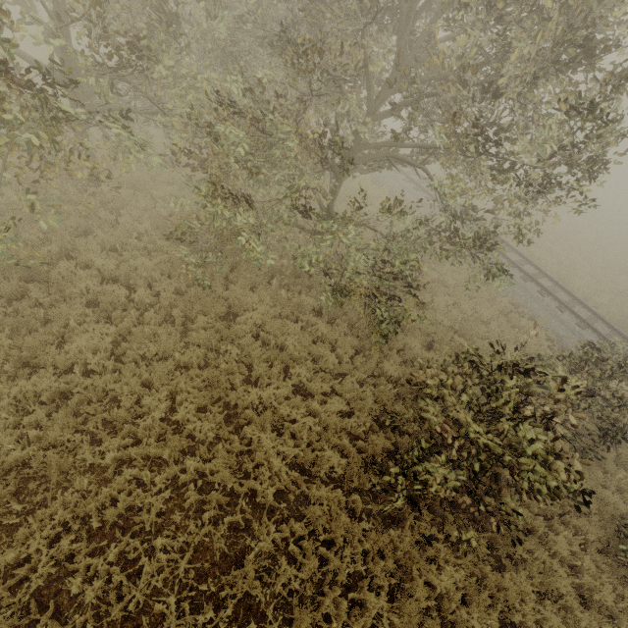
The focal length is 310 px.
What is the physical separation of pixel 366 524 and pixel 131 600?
398cm

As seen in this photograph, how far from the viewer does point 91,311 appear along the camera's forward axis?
7504 mm

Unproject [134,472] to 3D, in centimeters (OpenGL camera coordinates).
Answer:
(-316, -280, -554)

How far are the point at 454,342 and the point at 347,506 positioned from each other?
255 inches

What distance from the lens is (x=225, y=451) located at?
233 inches

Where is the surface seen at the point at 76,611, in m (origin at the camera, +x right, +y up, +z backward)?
(-3.36, -4.20, -4.43)

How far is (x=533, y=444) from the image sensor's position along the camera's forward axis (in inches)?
195

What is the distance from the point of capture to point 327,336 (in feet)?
30.0

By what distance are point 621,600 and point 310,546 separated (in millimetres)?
7305

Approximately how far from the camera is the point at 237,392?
7.16 m

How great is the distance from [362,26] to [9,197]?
10591 mm

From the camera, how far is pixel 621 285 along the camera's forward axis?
1908 cm

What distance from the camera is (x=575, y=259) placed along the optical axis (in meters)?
20.1

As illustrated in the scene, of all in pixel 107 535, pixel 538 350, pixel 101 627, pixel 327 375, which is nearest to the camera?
pixel 101 627

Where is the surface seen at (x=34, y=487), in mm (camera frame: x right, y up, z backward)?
(-4532, -2812, -5098)

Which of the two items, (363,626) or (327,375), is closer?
(363,626)

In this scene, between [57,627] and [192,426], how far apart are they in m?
2.97

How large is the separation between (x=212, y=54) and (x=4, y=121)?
5.96m

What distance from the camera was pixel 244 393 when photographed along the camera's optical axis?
7.17 meters

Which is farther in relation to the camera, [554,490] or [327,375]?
[327,375]

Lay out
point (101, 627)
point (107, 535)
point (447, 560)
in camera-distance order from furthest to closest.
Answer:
point (447, 560) → point (107, 535) → point (101, 627)

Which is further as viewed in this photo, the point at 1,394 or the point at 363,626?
the point at 1,394
